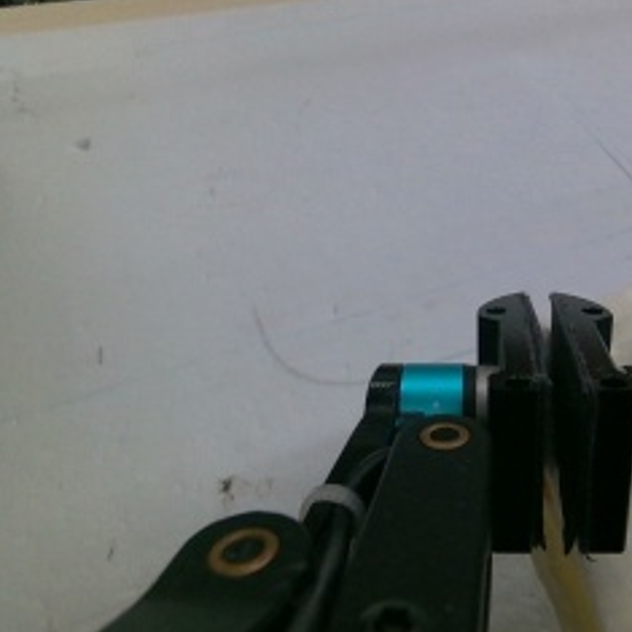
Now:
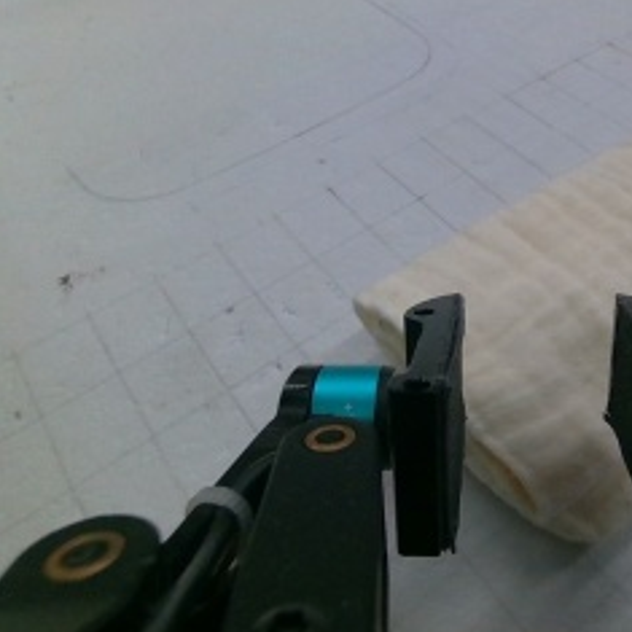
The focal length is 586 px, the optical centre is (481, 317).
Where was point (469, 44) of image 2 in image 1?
out of view
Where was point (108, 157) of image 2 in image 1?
[300, 306]
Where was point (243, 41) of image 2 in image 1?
[465, 176]
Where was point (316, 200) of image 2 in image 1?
hidden
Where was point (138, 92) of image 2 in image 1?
[344, 219]
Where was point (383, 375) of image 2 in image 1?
on the gripper
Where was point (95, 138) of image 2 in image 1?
[289, 273]
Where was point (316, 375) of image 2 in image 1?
on the gripper
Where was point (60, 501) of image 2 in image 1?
out of view
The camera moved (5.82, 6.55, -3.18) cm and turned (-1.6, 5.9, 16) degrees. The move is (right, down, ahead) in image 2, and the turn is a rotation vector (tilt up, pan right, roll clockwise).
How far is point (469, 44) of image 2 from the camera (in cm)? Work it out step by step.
Match in image 1: out of view, so can't triangulate
Estimated depth ~ 24.5 cm
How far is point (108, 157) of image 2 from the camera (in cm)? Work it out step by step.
Match in image 1: (300, 306)
Lens distortion: small
With the camera's turn undone = (300, 306) rotated by (1.6, -5.9, -16) degrees = (234, 350)
Disparity in y = 350 - 157 = 193 px
Pixels from centre = 350 - 317 = 33 px
Depth = (focal length * move down - pixels from centre * move ahead) / disparity = (586 * 6.55 - 33 * (-3.18)) / 193 = (3838.3 - (-104.94)) / 193 = 3943.24 / 193 = 20.4 cm
